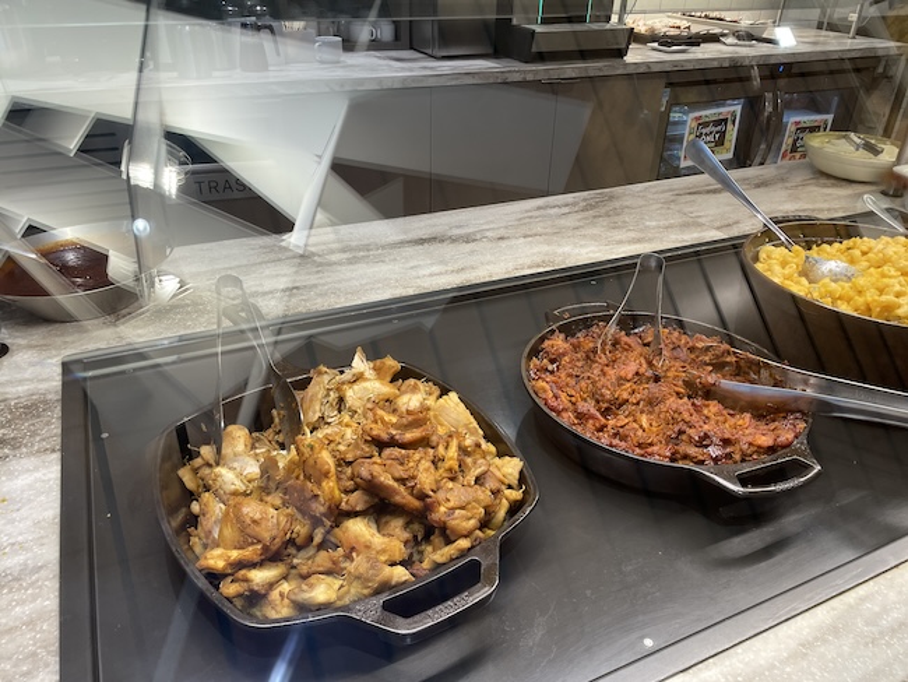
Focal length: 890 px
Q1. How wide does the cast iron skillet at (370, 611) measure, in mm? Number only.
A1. 281

